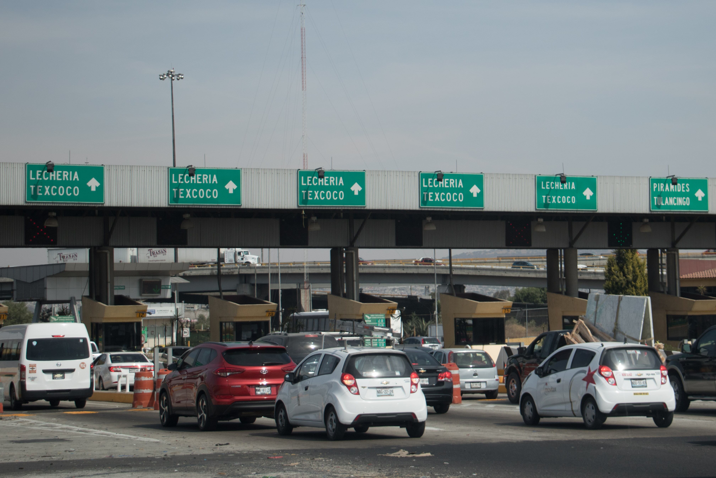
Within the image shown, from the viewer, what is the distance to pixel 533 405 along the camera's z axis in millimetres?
14930

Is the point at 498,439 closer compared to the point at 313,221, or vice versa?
the point at 498,439

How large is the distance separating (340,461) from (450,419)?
7258 millimetres

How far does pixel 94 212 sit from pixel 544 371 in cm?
2374

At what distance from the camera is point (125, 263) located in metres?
77.4

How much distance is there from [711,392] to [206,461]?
35.9 ft

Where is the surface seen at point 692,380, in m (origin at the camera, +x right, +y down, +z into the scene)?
(6.96, 2.94, 16.69)

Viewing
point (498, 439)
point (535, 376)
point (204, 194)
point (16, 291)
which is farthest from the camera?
point (16, 291)

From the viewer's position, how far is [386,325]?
35656 mm

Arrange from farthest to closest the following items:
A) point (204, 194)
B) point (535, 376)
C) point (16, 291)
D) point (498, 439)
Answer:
point (16, 291) > point (204, 194) > point (535, 376) > point (498, 439)

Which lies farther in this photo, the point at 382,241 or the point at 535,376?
the point at 382,241

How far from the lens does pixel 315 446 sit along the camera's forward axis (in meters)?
11.6

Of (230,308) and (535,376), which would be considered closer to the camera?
(535,376)

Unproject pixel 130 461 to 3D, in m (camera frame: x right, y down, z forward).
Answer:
(-2.92, 2.85, 10.33)

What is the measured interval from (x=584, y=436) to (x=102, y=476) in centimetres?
737

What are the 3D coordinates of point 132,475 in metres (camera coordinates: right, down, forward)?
(-2.54, 2.65, 9.04)

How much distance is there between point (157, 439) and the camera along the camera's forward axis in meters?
13.2

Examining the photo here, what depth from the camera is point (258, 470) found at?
365 inches

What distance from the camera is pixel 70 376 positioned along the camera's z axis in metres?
21.8

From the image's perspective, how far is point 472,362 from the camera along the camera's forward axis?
77.3ft

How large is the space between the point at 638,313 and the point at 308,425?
1001 cm

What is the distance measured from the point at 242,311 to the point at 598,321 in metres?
17.7

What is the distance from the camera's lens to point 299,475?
8.80 m
